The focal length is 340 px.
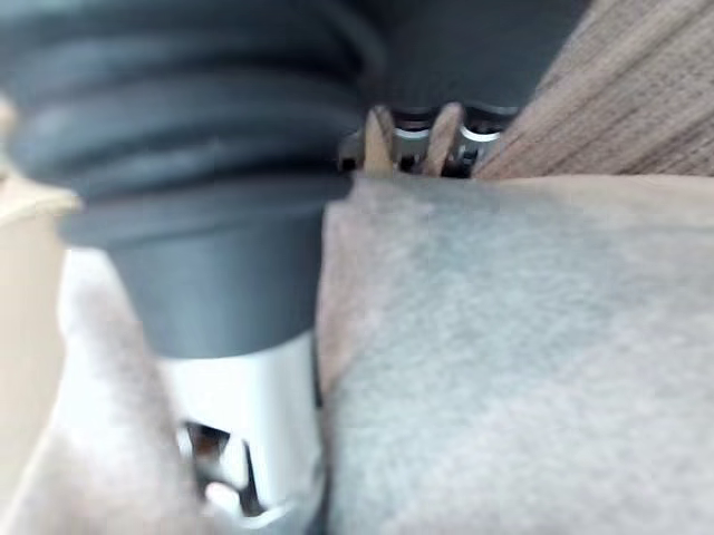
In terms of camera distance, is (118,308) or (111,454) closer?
(111,454)

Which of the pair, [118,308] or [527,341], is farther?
[118,308]

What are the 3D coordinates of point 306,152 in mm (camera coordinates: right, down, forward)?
(-8, -25, 65)

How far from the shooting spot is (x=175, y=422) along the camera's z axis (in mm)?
89

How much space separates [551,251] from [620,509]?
0.238 feet

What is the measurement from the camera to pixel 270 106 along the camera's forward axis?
0.188 feet

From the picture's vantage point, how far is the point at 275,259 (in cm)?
7.1

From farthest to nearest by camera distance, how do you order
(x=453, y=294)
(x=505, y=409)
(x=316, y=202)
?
1. (x=453, y=294)
2. (x=505, y=409)
3. (x=316, y=202)

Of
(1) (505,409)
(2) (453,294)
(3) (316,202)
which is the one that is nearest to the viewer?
(3) (316,202)

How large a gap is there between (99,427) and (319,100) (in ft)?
0.351

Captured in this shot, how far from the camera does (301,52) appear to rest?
0.060 metres

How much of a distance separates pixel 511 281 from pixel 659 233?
5.2 centimetres

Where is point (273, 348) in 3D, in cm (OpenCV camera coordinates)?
(-1.8, 1.6, 7.9)

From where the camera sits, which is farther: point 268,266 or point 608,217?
point 608,217

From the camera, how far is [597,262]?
0.106 metres

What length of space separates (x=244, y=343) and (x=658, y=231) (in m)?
0.133

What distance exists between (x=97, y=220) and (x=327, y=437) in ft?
0.265

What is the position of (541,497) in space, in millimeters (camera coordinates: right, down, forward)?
(43, 48, 74)

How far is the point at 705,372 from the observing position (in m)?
0.079

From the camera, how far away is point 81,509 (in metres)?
0.089

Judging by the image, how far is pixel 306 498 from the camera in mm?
92

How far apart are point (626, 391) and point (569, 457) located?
0.88 inches

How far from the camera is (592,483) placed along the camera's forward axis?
72 millimetres
